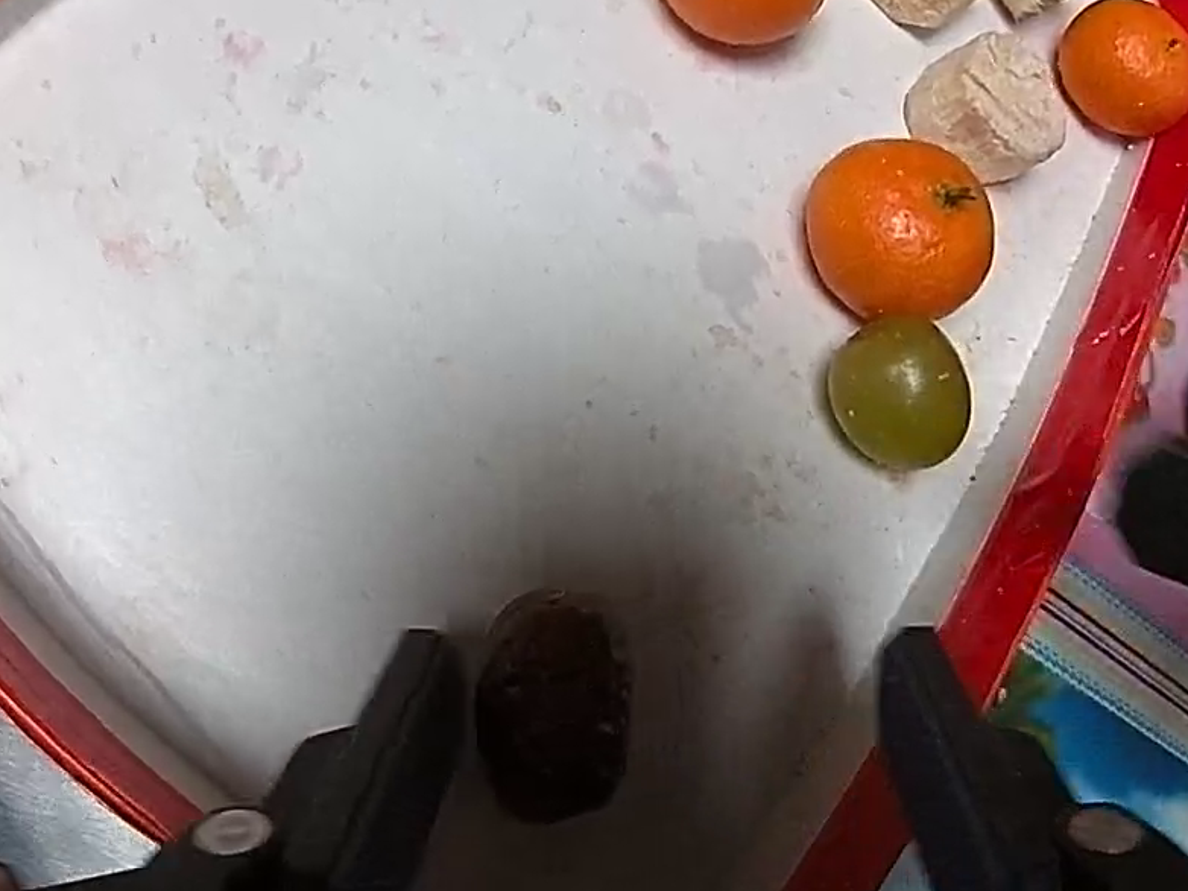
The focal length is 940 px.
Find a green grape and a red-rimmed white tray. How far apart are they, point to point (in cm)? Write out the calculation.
Green grape: pixel (895, 386), depth ≈ 14.7 cm
Red-rimmed white tray: pixel (254, 248), depth ≈ 13.8 cm
Difference in the image plane ≈ 10.5 cm
Depth difference = 14.7 − 13.8 = 0.9 cm
Distance = √(difference in the image plane² + depth difference²) = √(10.5² + 0.9²) = 10.5 cm
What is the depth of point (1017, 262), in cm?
19.1
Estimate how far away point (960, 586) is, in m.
0.15
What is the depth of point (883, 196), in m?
0.15
